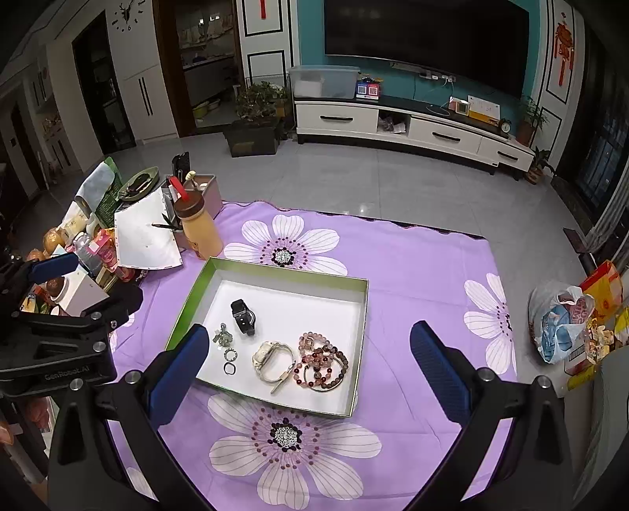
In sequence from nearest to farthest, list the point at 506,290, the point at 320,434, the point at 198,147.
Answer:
the point at 320,434 → the point at 506,290 → the point at 198,147

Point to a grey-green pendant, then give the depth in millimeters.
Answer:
(222, 336), 371 millimeters

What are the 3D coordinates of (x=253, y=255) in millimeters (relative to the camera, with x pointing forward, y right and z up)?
(500, -121, 1)

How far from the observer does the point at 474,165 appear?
1.561 m

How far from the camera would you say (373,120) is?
59.42 inches

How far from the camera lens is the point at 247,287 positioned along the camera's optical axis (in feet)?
1.453

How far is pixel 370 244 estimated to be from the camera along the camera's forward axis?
1.667ft

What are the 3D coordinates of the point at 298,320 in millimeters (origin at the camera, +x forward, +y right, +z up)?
(401, -21, -110)

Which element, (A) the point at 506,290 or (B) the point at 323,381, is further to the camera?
(A) the point at 506,290

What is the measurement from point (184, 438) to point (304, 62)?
2211 mm

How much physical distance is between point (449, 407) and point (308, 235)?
0.476 metres

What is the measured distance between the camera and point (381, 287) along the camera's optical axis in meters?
0.437

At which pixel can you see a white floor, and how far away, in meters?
(419, 190), 1.382 meters

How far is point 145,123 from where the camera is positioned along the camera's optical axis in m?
2.029

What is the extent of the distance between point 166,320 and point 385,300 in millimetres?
421

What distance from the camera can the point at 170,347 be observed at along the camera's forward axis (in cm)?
30.2

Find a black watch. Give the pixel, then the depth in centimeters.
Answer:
[244,317], 34.2 centimeters

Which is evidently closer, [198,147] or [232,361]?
[232,361]

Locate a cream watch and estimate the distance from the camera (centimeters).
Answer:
[271,360], 35.6 centimeters

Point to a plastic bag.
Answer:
(558,322)

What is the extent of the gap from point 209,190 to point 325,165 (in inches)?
46.51

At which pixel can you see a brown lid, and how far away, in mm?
(189, 204), 403 mm

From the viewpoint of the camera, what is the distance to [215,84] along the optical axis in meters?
2.634
